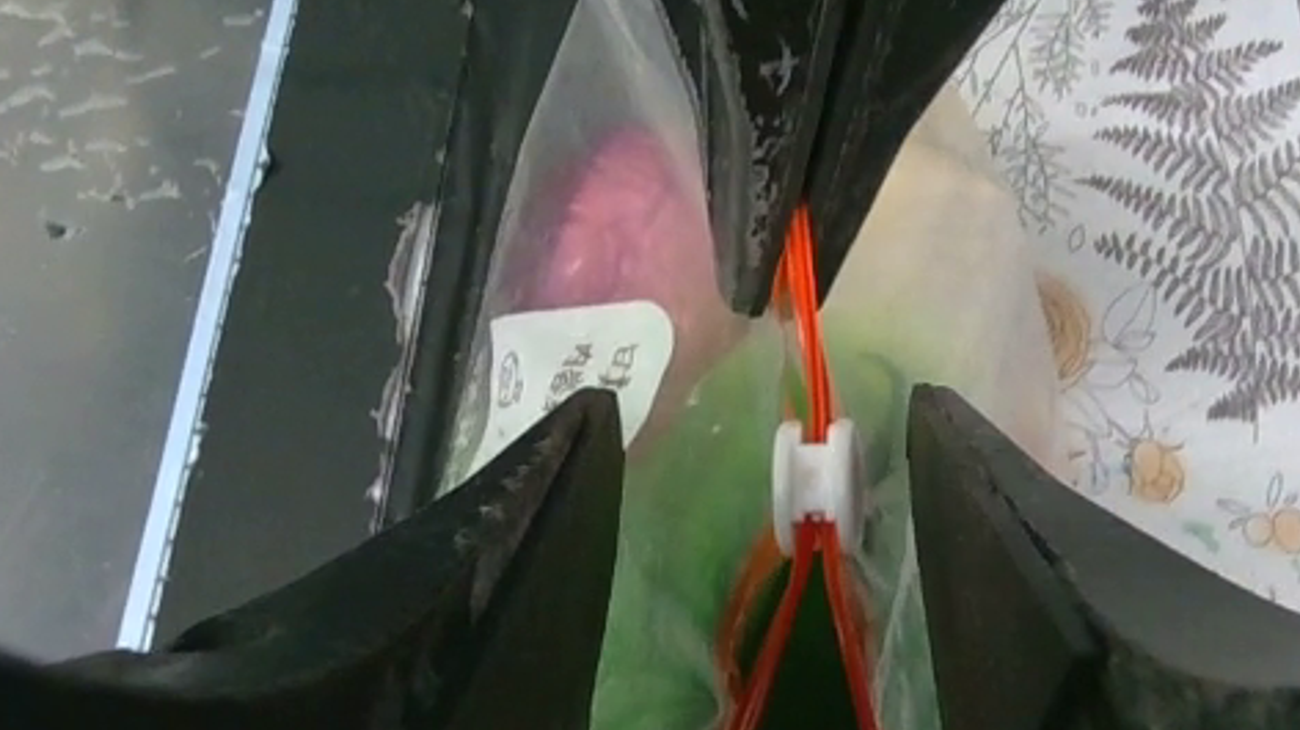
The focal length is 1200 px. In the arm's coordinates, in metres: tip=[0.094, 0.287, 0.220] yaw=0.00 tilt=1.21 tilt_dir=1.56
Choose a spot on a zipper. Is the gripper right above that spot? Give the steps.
Zipper: pixel (816, 480)
Where the gripper would land: (760, 438)
Offset right in the picture ≈ 0.007 m
Offset up in the picture ≈ -0.010 m
Picture right, in the arm's axes = (cos(yaw), sin(yaw)) = (cos(0.00), sin(0.00)) = (1.000, 0.000)
Picture up, in the arm's axes = (-sin(yaw), cos(yaw)) = (0.000, 1.000)
Move = offset right × picture right + offset up × picture up = 0.007 × (1.000, 0.000) + (-0.010) × (0.000, 1.000) = (0.007, -0.010) m
Goal = tip + move = (0.094, 0.287) + (0.007, -0.010) = (0.101, 0.277) m
Distance to move = √(0.007² + (-0.010)²) = 0.012 m
Lined up (within 0.02 m)? 0.012 < 0.02, so yes
